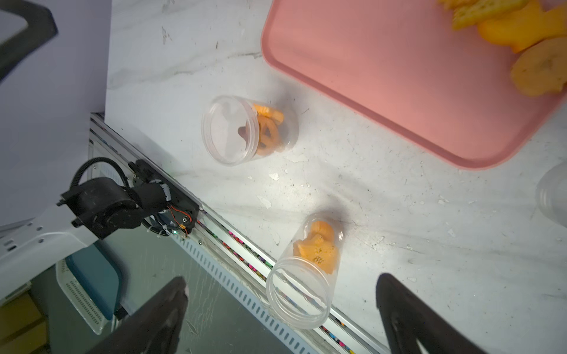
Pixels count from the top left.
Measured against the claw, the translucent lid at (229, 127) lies left.
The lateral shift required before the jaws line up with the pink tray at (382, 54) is 11 centimetres to the right.
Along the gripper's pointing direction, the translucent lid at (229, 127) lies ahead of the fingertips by 13 centimetres.
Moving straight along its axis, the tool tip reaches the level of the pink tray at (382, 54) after 20 centimetres.
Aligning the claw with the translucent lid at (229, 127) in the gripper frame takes 5 centimetres to the left and 4 centimetres up.
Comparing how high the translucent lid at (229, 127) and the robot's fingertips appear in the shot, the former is higher.
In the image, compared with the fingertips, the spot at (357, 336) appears lower.
